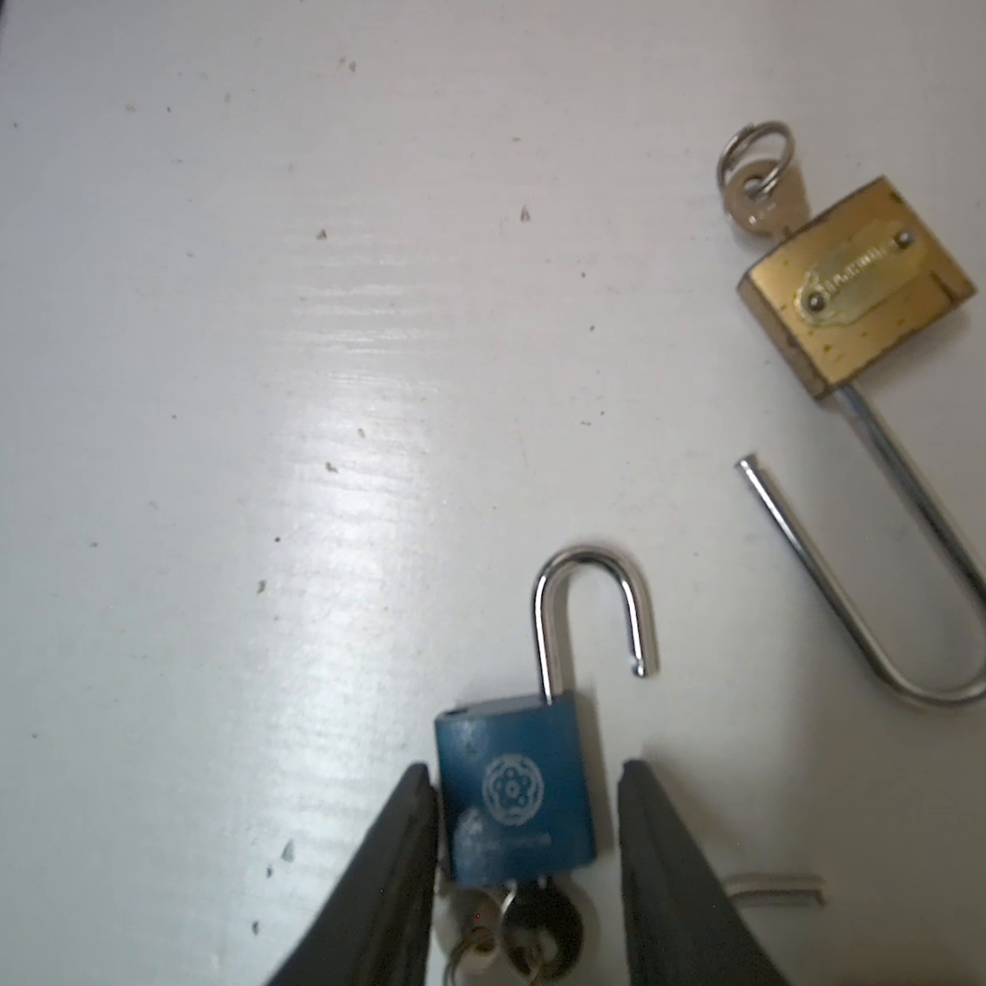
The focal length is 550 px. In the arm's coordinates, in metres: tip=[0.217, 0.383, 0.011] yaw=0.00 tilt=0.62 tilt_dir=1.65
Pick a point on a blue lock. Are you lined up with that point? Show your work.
Blue lock: at (518, 794)
Spot straight below the gripper: (522, 794)
Offset right in the picture ~ -0.001 m
Offset up in the picture ~ 0.002 m
Picture right, in the arm's axes = (cos(yaw), sin(yaw)) = (cos(0.00), sin(0.00)) = (1.000, 0.000)
Picture up, in the arm's axes = (-sin(yaw), cos(yaw)) = (0.000, 1.000)
Move = offset right * picture right + offset up * picture up = -0.001 * (1.000, 0.000) + 0.002 * (0.000, 1.000) = (-0.001, 0.002) m
Goal = tip + move = (0.217, 0.383) + (-0.001, 0.002) = (0.216, 0.385) m
Length of the move = sqrt((-0.001)**2 + 0.002**2) = 0.002 m
Lined up (within 0.02 m)? 0.002 < 0.02, so yes
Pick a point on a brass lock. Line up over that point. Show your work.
Brass lock: at (855, 285)
Spot straight below the gripper: (522, 794)
Offset right in the picture ~ 0.058 m
Offset up in the picture ~ 0.081 m
Picture right, in the arm's axes = (cos(yaw), sin(yaw)) = (cos(0.00), sin(0.00)) = (1.000, 0.000)
Picture up, in the arm's axes = (-sin(yaw), cos(yaw)) = (0.000, 1.000)
Move = offset right * picture right + offset up * picture up = 0.058 * (1.000, 0.000) + 0.081 * (0.000, 1.000) = (0.058, 0.081) m
Goal = tip + move = (0.217, 0.383) + (0.058, 0.081) = (0.275, 0.464) m
Length of the move = sqrt(0.058**2 + 0.081**2) = 0.100 m
Already lined up (within 0.02 m)? 0.100 >= 0.02, so no
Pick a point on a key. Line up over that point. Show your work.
Key: at (757, 183)
Spot straight below the gripper: (522, 794)
Offset right in the picture ~ 0.046 m
Offset up in the picture ~ 0.105 m
Picture right, in the arm's axes = (cos(yaw), sin(yaw)) = (cos(0.00), sin(0.00)) = (1.000, 0.000)
Picture up, in the arm's axes = (-sin(yaw), cos(yaw)) = (0.000, 1.000)
Move = offset right * picture right + offset up * picture up = 0.046 * (1.000, 0.000) + 0.105 * (0.000, 1.000) = (0.046, 0.105) m
Goal = tip + move = (0.217, 0.383) + (0.046, 0.105) = (0.263, 0.488) m
Length of the move = sqrt(0.046**2 + 0.105**2) = 0.115 m
Already lined up (within 0.02 m)? 0.115 >= 0.02, so no
